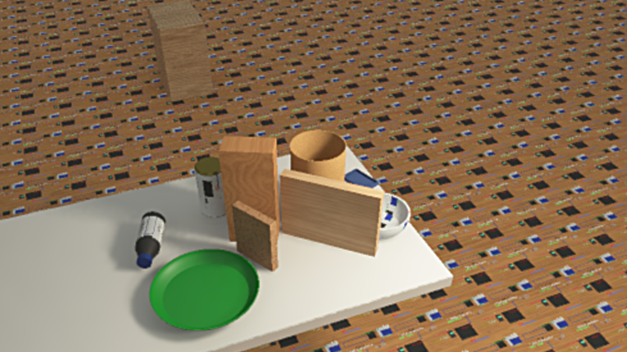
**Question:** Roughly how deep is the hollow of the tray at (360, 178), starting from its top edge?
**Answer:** 0.008 meters

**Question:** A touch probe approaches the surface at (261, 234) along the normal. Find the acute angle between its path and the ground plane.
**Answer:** 0 degrees

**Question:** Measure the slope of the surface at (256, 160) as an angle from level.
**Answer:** 90 degrees

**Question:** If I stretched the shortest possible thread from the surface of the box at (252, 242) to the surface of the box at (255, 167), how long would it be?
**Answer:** 0.014 meters

